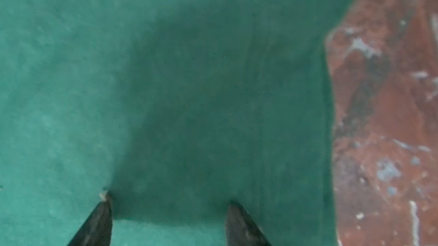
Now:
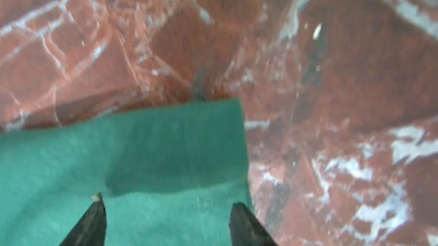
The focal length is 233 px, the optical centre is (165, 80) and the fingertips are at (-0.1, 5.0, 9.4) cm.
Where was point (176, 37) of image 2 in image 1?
out of view
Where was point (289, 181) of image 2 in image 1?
[391, 52]
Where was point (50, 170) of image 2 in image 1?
[45, 31]
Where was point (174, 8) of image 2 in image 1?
out of view
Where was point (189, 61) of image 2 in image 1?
out of view
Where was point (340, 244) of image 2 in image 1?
out of view
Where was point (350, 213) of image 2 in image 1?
out of view
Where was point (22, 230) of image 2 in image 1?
[9, 125]
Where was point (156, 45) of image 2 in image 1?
out of view
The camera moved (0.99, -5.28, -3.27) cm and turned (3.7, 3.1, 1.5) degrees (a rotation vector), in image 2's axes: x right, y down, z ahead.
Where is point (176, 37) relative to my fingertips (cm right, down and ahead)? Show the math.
Match in image 1: out of view, so can't triangulate
Estimated depth: about 10.8 cm
Right of the camera = (x - centre x) * depth / focal length = (176 - 165) * 10.8 / 233 = 0.5 cm
Down from the camera = (y - centre y) * depth / focal length = (37 - 80) * 10.8 / 233 = -2.0 cm
From the fingertips = (right, down, depth) - fingertips = (0.5, -2.0, 10.8) - (-0.1, 5.0, 9.4) = (0.6, -7.0, 1.4) cm
Between the fingers? no
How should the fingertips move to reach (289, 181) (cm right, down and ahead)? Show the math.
Match in image 1: (391, 52)
Lens distortion: small
Corrected for the turn = (391, 52) rotated by (-3.7, -3.1, -1.5) degrees = (366, 63)
Parallax in y = 63 - 181 = -118 px
Pixels from centre = 63 - 80 = -17 px
Depth = (focal length * move down - pixels from centre * move ahead) / parallax = (233 * (-5.28) - (-17) * (-3.27)) / (-118) = (-1230.24 - 55.59) / (-118) = -1285.83 / (-118) = 10.9 cm
Right of the camera: about 5.8 cm
Down from the camera: about 4.5 cm
From the fingertips = (right, down, depth) - fingertips = (5.8, 4.5, 10.9) - (-0.1, 5.0, 9.4) = (5.9, -0.5, 1.5) cm
Between the fingers? no
